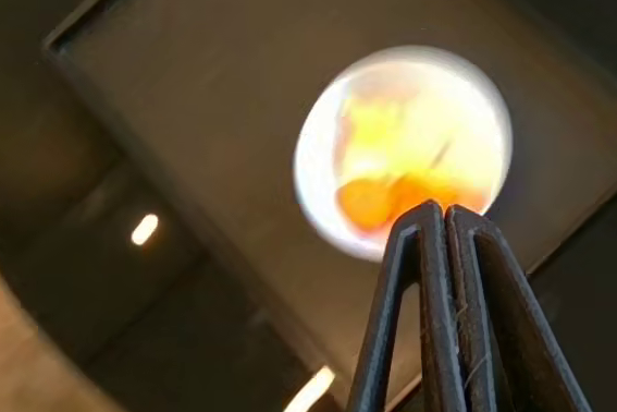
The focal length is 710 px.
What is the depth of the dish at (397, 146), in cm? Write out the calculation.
True size ≈ 12.9 cm
Edge pixels: (296, 193), (502, 99)
Size in the image = √((502 - 296)² + (193 - 99)²) = 226 px
Distance = focal length × true size / size in the image = 710 × 12.9 / 226 = 40.5 cm
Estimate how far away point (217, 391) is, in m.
0.442
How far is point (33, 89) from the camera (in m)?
0.507
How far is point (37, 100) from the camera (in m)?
0.505
